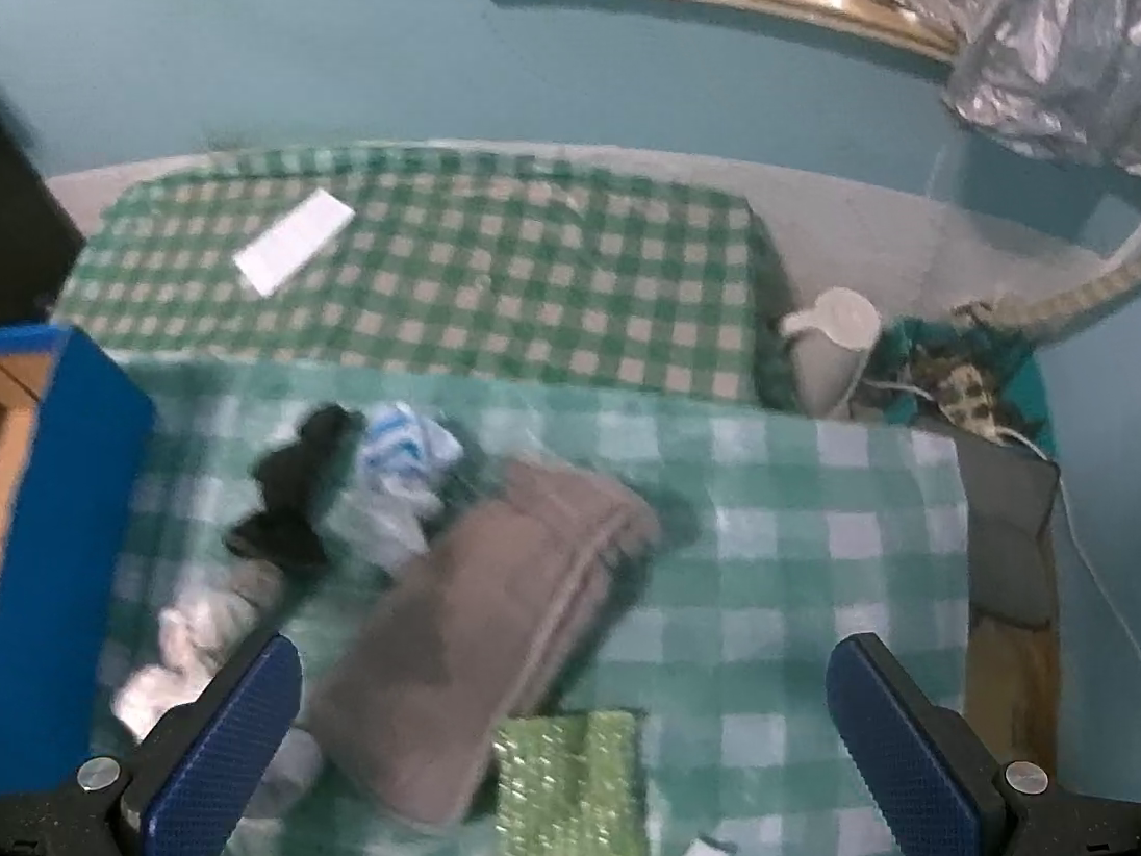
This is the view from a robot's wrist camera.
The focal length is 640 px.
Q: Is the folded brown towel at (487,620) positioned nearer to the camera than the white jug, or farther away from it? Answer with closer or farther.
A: closer
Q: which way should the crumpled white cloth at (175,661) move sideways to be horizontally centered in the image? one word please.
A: right
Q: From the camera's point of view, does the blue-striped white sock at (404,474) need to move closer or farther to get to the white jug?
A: farther
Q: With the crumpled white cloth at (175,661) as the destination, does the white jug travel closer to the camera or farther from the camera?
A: closer
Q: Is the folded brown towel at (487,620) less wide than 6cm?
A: no
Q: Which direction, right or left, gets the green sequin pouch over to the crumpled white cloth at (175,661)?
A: left
